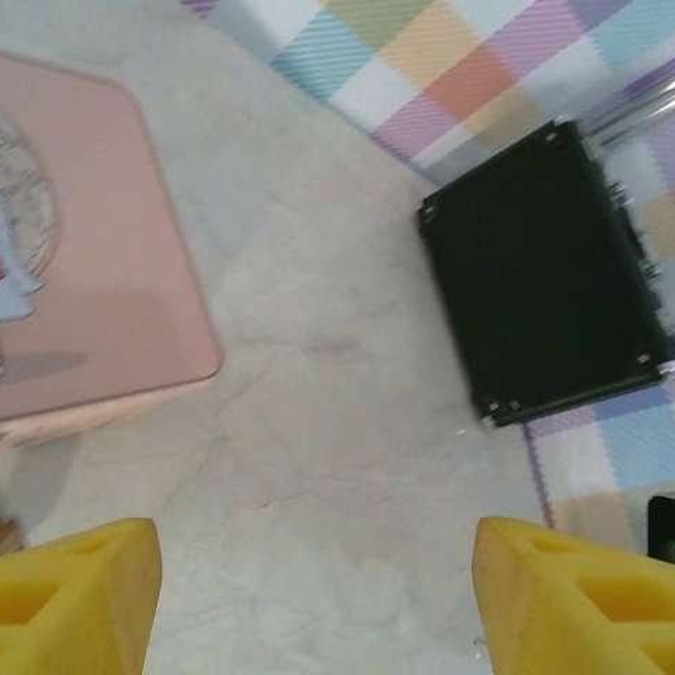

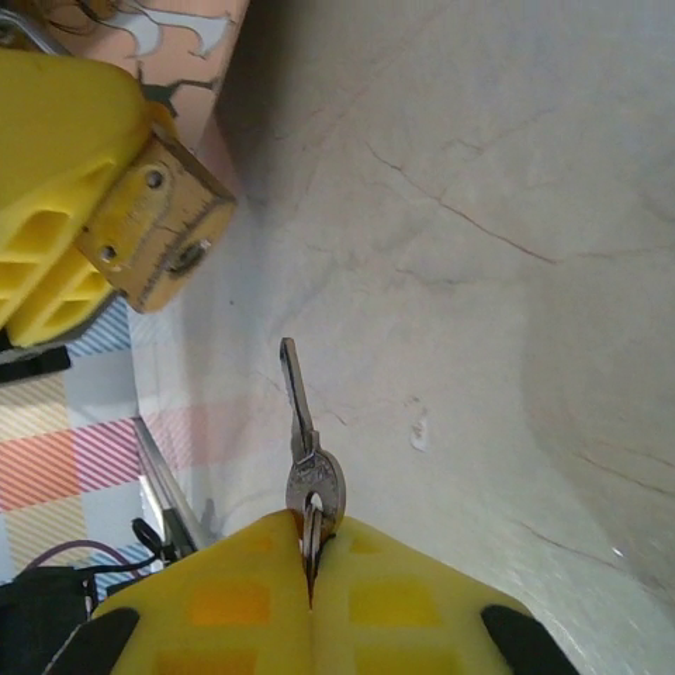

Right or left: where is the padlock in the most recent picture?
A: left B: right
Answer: A
